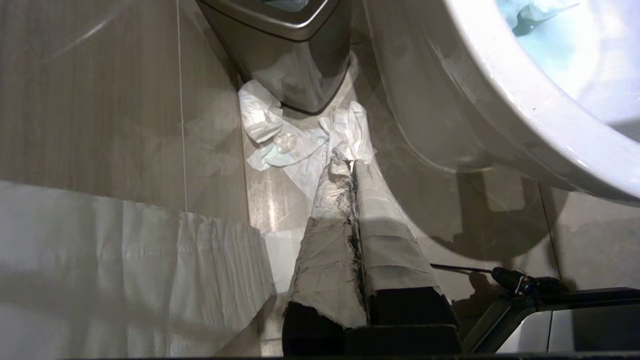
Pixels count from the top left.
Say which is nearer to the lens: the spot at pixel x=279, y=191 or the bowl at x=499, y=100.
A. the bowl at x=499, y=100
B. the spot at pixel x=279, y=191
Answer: A
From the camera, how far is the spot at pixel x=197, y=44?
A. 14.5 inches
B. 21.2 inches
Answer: B
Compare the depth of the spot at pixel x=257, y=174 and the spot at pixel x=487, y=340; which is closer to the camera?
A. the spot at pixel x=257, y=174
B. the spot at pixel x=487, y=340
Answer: B
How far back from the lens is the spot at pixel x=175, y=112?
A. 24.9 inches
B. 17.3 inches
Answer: B
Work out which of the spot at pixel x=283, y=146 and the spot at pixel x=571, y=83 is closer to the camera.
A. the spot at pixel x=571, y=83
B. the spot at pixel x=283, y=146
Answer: A
